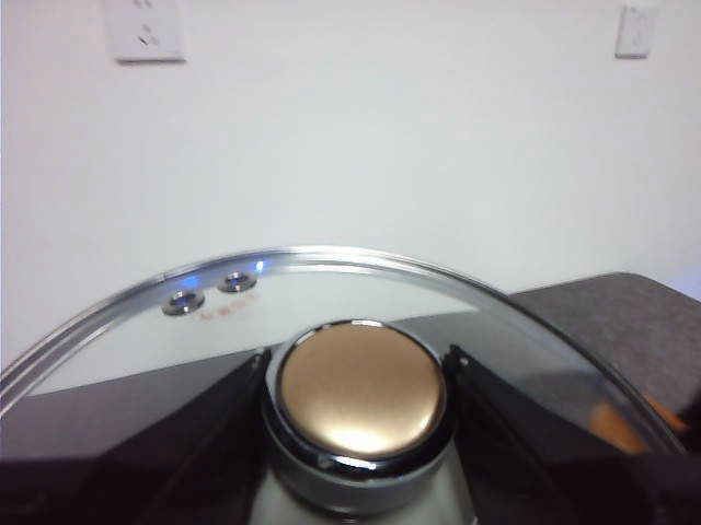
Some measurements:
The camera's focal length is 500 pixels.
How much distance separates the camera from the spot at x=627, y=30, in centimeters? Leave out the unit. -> 94.0
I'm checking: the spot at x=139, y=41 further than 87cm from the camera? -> No.
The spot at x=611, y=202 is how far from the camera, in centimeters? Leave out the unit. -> 106.5
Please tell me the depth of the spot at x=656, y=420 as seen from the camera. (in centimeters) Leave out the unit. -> 17.5
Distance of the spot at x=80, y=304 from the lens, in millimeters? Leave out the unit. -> 753
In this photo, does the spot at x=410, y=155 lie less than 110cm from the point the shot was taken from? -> Yes.
